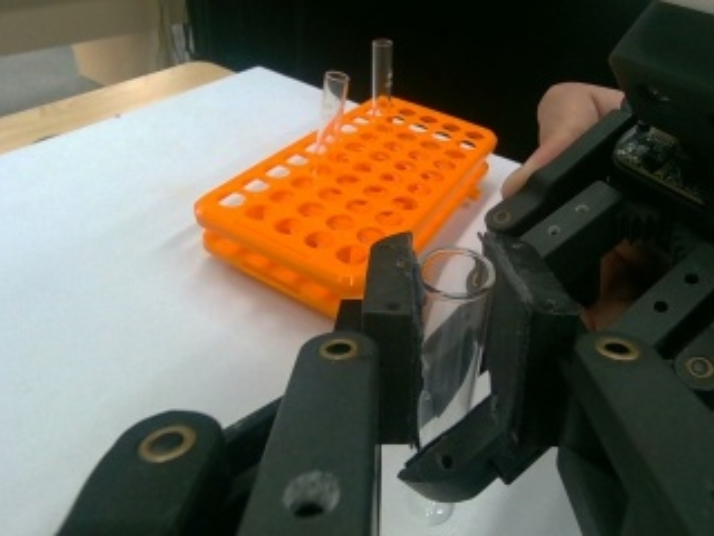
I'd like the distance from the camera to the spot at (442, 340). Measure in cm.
Approximately 9.5 centimeters.
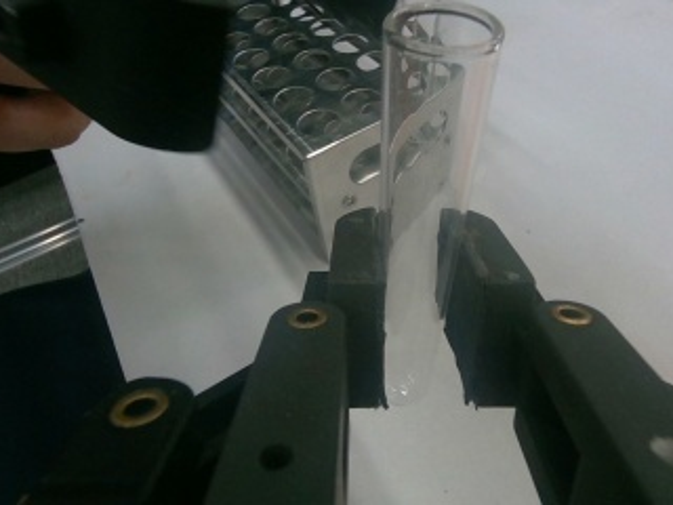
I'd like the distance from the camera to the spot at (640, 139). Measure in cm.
Approximately 27.2 centimeters.
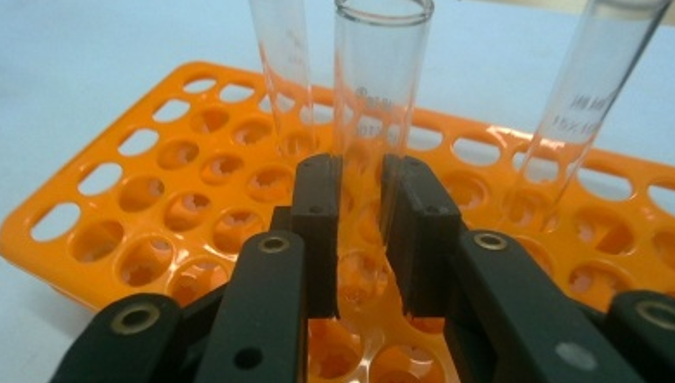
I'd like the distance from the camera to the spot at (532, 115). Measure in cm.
Approximately 22.5 centimeters.
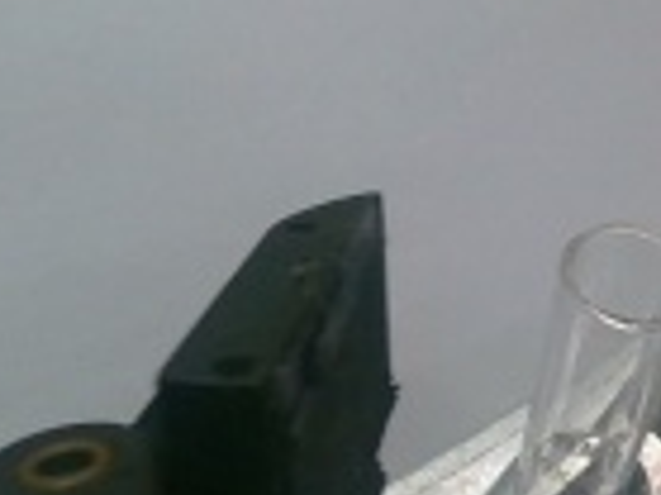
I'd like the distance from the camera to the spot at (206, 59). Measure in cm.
Approximately 29.5 centimeters.
